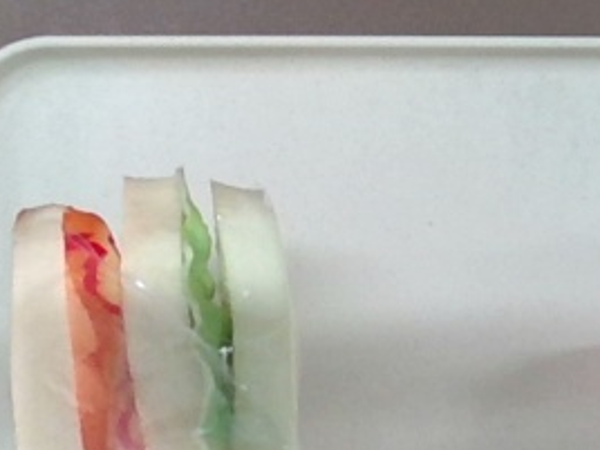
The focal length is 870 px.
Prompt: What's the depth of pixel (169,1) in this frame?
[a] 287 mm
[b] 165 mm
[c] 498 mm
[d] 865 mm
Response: a

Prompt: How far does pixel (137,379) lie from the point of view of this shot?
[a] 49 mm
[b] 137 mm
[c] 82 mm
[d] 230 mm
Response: b

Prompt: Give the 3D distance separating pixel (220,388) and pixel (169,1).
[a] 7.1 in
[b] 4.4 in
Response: a

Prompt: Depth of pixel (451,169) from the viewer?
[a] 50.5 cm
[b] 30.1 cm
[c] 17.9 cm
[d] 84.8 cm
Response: b

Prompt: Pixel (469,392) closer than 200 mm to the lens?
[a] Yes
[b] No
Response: b

